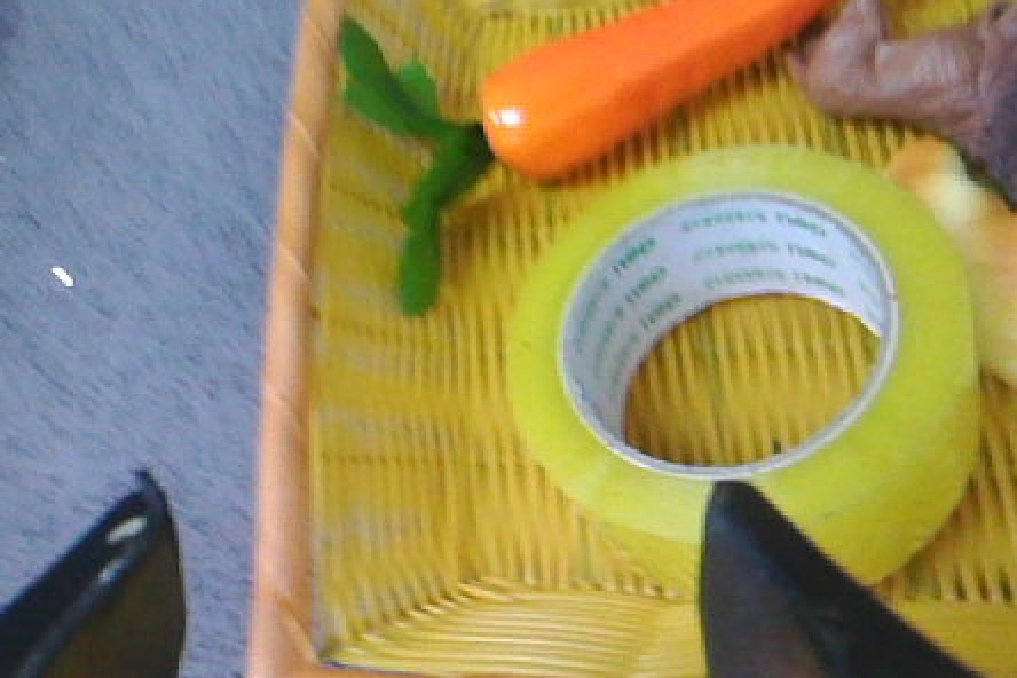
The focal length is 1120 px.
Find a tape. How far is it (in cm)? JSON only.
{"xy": [699, 232], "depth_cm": 30.6}
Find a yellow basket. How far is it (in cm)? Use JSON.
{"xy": [434, 587], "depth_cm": 29.9}
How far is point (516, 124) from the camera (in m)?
0.349
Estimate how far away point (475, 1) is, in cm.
41.2
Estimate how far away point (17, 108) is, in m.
0.466
